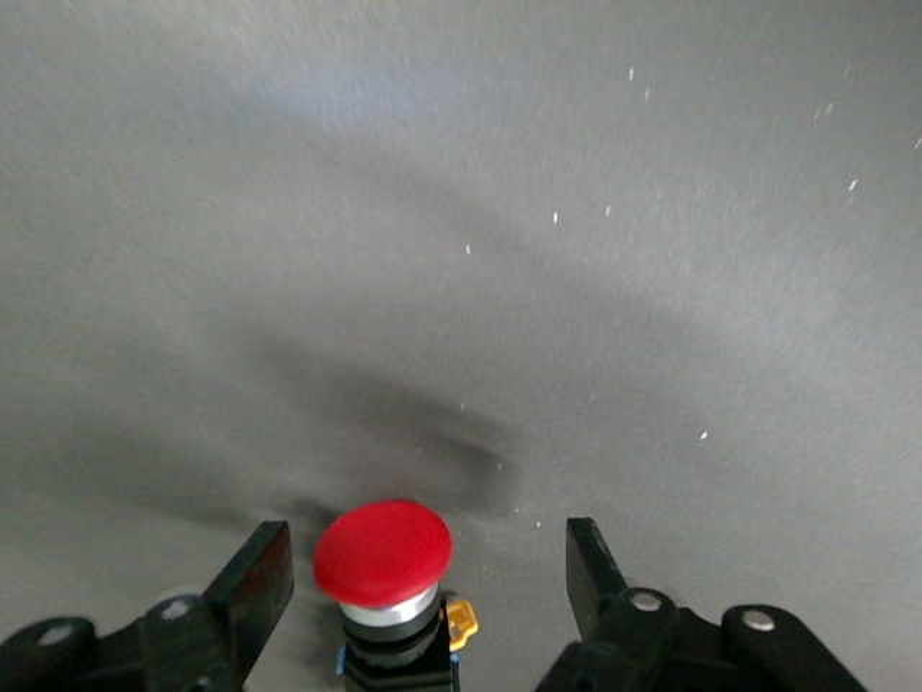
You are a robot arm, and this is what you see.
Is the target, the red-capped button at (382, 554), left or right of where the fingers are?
left
